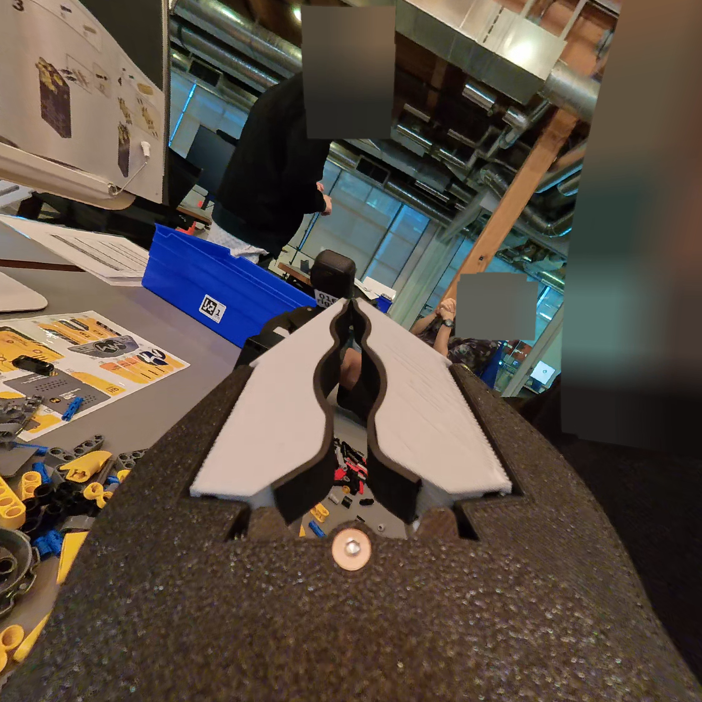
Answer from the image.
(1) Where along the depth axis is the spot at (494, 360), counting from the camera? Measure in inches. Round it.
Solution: 93 inches.
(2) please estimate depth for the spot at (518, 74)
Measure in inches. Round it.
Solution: 85 inches.
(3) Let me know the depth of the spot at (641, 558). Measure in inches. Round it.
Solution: 10 inches.
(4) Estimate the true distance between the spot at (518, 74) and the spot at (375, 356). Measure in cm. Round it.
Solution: 299 centimetres.
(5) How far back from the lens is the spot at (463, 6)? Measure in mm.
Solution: 2071 millimetres.
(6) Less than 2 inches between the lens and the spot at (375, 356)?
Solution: No.
